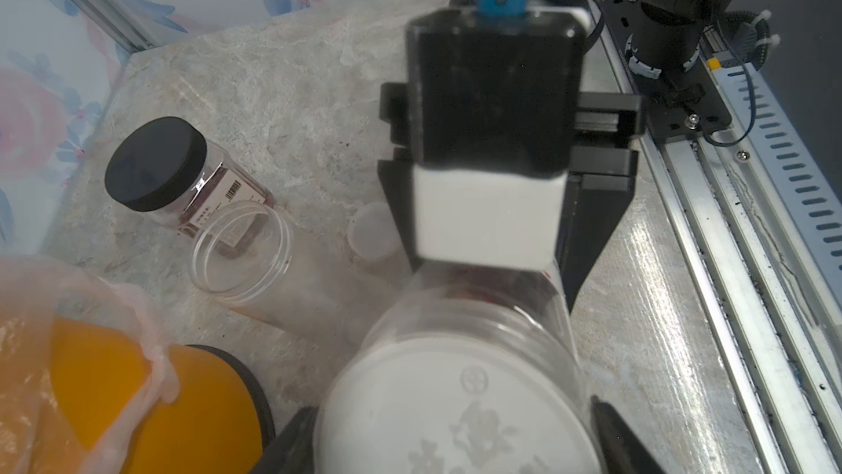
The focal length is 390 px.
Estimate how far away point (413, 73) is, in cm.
7.1
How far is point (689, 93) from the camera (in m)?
0.382
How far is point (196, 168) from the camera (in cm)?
34.2
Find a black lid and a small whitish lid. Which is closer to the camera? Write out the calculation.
Black lid: at (154, 167), depth: about 33.4 cm
Small whitish lid: at (456, 451), depth: about 7.7 cm
Compare the depths: 7.7 < 33.4
Answer: small whitish lid
